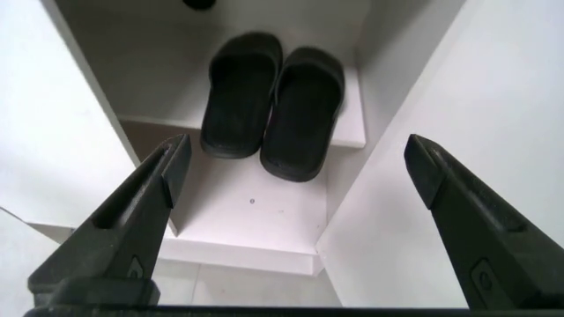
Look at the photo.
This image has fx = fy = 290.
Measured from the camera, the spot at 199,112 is 13in away.
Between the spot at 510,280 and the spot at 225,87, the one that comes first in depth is the spot at 510,280.
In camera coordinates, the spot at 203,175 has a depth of 20in.
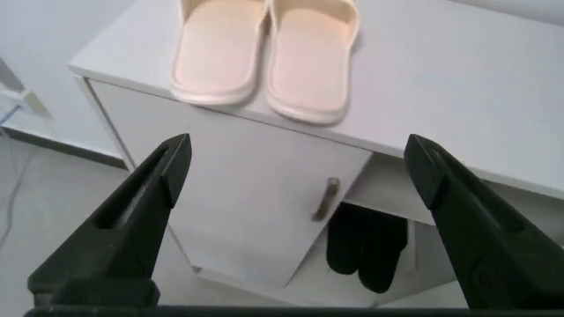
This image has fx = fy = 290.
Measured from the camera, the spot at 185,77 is 11in away.
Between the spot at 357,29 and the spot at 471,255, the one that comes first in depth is the spot at 471,255.
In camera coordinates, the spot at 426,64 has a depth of 13in.
